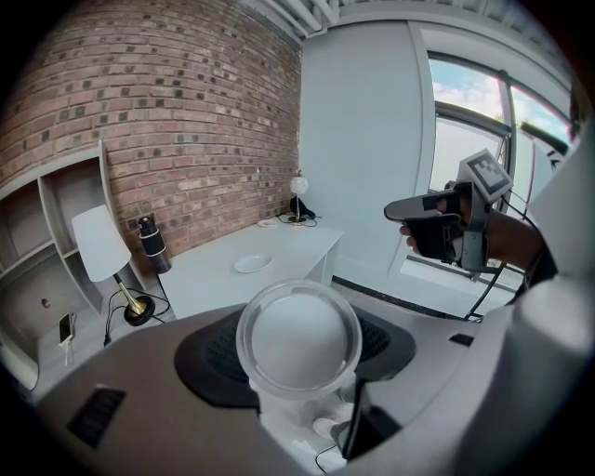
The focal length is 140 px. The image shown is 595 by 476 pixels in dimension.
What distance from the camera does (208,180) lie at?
66.3cm

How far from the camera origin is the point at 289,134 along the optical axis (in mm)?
1074

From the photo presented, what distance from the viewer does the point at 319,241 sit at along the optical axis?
0.840m

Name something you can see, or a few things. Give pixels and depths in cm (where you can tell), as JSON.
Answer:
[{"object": "brick wall", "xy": [166, 112]}, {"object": "cup", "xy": [297, 340], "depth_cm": 7.7}, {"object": "small globe lamp", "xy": [299, 185], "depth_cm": 89.0}]

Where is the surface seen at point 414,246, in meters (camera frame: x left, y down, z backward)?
(-0.188, 0.018, -0.187)

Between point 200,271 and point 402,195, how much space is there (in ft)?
4.528

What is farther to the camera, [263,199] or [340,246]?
[340,246]

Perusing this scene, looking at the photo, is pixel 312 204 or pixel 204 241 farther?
pixel 312 204

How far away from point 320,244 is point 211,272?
57.9cm

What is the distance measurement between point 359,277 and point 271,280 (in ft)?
3.765

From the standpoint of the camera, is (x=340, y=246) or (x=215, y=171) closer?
(x=215, y=171)

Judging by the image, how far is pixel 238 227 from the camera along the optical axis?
92.6 cm

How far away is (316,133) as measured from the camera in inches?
43.38

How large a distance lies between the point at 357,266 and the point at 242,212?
116.4 cm

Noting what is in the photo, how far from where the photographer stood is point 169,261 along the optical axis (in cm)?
52.3

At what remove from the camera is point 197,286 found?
44.8 centimetres

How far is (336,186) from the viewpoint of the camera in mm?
1187

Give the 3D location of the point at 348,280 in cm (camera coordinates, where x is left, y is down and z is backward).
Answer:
(-55.2, 48.7, -143.5)
